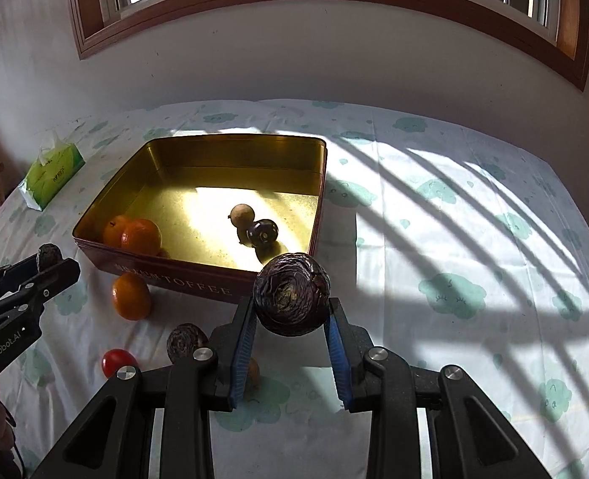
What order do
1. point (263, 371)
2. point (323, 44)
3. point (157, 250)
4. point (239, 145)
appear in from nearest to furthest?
point (263, 371)
point (157, 250)
point (239, 145)
point (323, 44)

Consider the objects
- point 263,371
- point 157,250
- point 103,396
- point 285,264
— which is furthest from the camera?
point 157,250

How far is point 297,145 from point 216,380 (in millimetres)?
256

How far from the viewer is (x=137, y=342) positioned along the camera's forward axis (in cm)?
17.4

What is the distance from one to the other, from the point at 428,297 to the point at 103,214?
13.36 inches

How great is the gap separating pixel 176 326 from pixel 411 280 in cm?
20.1

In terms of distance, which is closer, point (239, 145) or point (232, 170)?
point (239, 145)

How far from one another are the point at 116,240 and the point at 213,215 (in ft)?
0.35

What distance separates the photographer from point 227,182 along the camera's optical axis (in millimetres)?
298

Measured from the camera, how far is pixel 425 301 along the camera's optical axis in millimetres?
194

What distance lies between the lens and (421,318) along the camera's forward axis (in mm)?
184

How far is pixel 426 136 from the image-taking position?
0.37 meters

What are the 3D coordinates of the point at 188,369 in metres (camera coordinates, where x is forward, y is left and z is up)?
(0.067, 0.032, -0.040)

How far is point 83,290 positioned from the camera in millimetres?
201

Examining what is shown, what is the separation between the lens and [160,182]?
12.08 inches

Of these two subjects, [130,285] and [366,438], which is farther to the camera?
[130,285]

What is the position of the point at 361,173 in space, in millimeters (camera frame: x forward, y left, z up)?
(305, -82, 81)

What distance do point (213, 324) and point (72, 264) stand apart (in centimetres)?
12.0

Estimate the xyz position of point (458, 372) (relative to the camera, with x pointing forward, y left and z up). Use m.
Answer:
(0.063, -0.053, -0.043)

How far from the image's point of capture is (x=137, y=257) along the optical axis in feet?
0.57

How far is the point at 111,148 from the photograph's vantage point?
0.40 meters

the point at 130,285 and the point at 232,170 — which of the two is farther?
the point at 232,170

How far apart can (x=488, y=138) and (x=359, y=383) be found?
541mm
